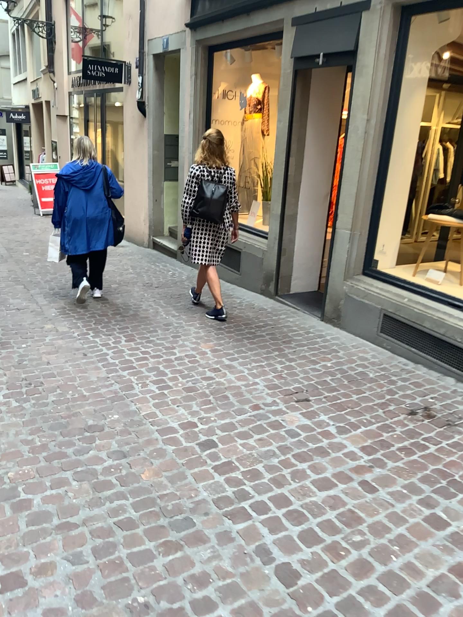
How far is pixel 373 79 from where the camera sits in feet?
12.6

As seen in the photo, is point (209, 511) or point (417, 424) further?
point (417, 424)

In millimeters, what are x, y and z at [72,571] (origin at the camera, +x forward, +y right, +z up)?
(1789, -549, -936)

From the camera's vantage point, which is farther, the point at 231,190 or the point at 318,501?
the point at 231,190

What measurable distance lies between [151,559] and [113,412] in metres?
1.17

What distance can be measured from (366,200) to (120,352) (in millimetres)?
2239

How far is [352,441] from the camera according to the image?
2670 mm

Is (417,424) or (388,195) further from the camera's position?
(388,195)

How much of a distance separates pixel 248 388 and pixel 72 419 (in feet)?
3.56

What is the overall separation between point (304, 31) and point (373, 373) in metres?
2.91

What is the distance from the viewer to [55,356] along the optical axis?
3.70 meters

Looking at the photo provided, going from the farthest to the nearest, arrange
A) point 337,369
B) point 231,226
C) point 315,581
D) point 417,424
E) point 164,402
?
point 231,226
point 337,369
point 164,402
point 417,424
point 315,581

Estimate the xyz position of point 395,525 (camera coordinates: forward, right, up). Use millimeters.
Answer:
(2061, 659, -895)

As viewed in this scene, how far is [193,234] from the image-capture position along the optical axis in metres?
4.47

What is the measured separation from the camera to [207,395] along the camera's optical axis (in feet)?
10.4

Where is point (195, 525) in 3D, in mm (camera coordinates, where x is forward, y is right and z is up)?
(2041, -140, -886)

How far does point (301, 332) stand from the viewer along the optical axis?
14.1 feet

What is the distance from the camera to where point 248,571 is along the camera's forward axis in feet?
5.99

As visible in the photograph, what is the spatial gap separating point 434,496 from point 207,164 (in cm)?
310

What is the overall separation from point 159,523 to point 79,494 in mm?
394

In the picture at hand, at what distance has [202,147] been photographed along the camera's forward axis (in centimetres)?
437

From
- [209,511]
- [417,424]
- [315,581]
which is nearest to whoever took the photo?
[315,581]

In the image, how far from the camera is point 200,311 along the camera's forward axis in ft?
15.8
